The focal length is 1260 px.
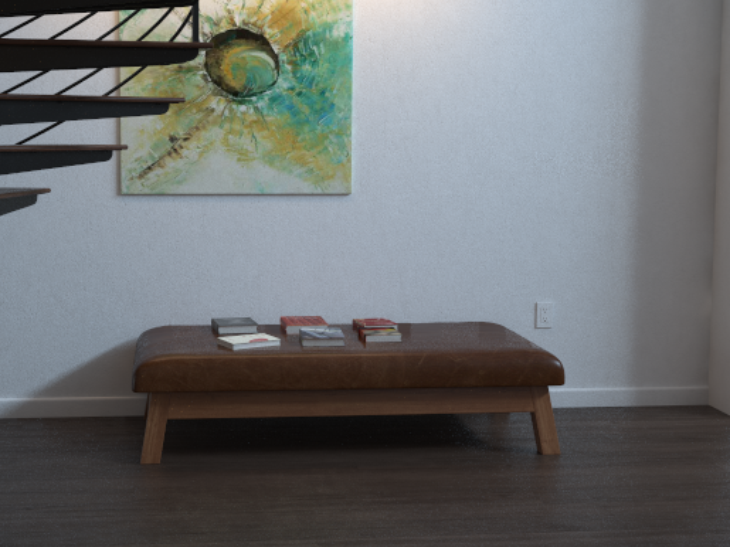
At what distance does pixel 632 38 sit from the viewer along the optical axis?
616 centimetres

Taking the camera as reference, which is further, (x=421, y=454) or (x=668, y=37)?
(x=668, y=37)

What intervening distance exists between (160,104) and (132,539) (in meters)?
1.66

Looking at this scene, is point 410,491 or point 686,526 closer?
point 686,526

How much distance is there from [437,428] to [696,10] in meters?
2.40

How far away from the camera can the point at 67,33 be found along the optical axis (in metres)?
5.74

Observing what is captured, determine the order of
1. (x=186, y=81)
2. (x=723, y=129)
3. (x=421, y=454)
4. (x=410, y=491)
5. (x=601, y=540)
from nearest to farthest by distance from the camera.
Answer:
(x=601, y=540) < (x=410, y=491) < (x=421, y=454) < (x=186, y=81) < (x=723, y=129)

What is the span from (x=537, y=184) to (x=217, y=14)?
1.75 meters

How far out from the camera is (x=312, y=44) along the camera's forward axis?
5917mm

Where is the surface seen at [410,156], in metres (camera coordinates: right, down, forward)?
(0.22, -0.56, 6.06)

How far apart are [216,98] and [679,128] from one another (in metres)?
2.27

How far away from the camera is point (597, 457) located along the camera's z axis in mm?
5353

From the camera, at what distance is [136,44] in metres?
4.39

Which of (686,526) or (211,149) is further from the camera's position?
(211,149)

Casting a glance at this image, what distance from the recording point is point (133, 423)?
5.83 meters

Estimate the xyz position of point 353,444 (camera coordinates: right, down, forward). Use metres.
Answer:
(-0.05, 0.75, 5.50)

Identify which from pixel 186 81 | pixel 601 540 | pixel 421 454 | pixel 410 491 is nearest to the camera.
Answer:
pixel 601 540

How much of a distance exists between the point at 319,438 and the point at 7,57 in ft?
7.29

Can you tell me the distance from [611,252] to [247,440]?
6.75 ft

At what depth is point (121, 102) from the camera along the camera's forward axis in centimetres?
471

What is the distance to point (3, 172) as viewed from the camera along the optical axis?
4584mm

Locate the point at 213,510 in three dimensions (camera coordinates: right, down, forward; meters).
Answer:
(-0.55, 0.85, 4.50)

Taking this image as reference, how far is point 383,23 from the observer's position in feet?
19.6
